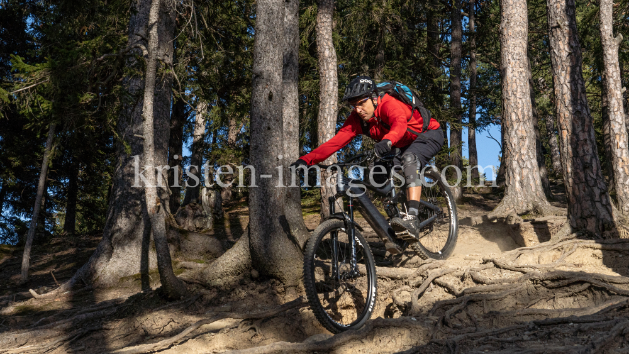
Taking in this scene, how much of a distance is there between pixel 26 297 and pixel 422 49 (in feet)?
49.3

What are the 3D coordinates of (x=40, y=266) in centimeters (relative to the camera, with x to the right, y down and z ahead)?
(-675, 222, 1002)

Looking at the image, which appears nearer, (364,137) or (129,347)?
(129,347)

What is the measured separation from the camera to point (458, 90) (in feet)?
51.1

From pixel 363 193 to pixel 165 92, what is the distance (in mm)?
5329

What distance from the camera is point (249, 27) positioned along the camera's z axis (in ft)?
44.8

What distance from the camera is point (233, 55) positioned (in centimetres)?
800

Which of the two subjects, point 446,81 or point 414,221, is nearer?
point 414,221

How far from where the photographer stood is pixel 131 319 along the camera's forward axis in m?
5.08

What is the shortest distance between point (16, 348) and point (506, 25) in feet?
34.0

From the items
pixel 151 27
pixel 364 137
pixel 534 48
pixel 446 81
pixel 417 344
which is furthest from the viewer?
pixel 534 48

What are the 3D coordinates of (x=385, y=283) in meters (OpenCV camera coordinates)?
(0.91, 1.37, 5.22)

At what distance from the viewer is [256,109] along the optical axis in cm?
562

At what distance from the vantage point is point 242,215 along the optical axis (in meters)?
15.5

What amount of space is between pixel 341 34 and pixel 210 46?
9418 mm

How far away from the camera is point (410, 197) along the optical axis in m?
5.01

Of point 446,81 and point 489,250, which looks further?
point 446,81

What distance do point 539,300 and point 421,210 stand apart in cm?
213

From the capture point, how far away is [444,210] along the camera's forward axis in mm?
6320

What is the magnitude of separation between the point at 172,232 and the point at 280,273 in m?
3.44

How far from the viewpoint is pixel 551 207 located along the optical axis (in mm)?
7793

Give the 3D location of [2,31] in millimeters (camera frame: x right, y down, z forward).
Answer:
(-10811, -5030, 14070)

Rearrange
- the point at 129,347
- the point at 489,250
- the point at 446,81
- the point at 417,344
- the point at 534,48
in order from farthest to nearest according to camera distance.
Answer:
1. the point at 534,48
2. the point at 446,81
3. the point at 489,250
4. the point at 129,347
5. the point at 417,344
